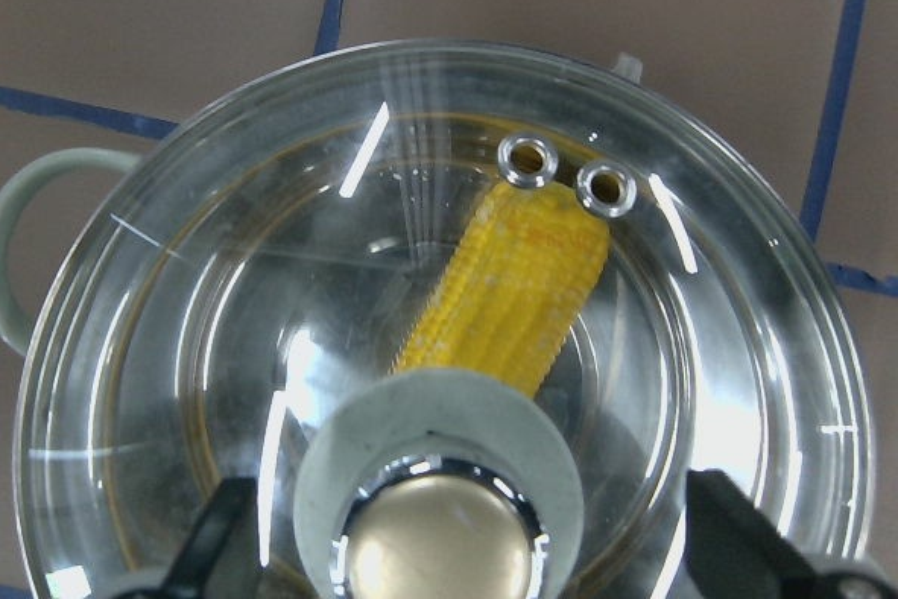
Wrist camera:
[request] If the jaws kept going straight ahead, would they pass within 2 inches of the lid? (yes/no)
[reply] no
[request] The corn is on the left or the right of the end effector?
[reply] right
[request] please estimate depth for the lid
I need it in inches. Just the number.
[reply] 10.8
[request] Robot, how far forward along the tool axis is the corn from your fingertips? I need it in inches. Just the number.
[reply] 3.2
